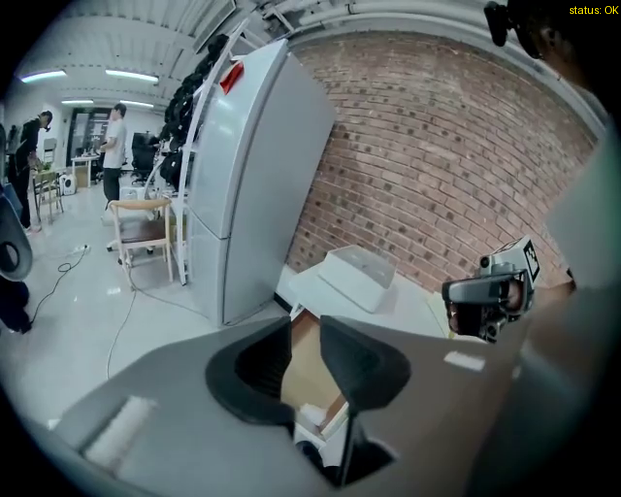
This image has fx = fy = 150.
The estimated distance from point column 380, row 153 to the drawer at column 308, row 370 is 107.6 centimetres.
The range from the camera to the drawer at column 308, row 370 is 40.7 centimetres.
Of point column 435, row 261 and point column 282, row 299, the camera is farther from point column 282, row 299.
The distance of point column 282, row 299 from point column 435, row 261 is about 116.1 centimetres.
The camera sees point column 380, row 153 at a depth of 70.0 centimetres.
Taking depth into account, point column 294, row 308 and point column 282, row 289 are 79.1 centimetres apart.
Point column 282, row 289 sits 123.0 centimetres from the camera.
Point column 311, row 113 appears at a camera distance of 57.0 centimetres.
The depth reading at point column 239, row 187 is 51.7 centimetres.
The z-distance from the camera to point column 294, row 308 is 47.6 centimetres.
